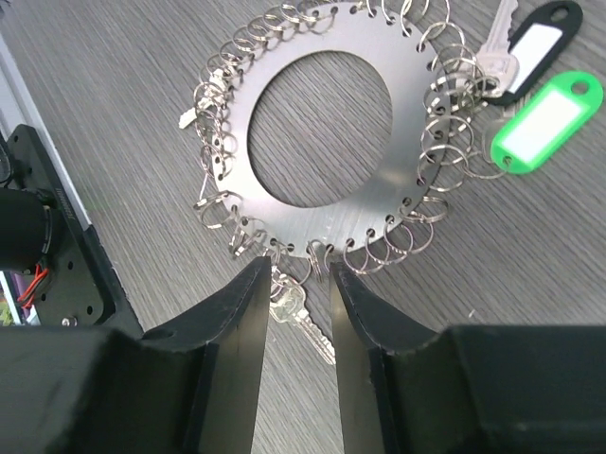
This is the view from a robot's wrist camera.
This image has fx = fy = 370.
### Is the surface at 147,193 more remote from the camera than the surface at 312,414?
Yes.

### Is the surface at 400,212 more remote from the camera than the surface at 172,22?
No.

### How far is the surface at 6,231 located from the surface at 147,193 (cm)?
9.8 cm.

### the depth at the surface at 6,231 (cm)?
25.0 cm.

### I'd like the distance from the camera to the surface at 216,116. [cm]
22.6 cm.

### The surface at 220,43 is how far from the camera (cm)?
23.9 cm.

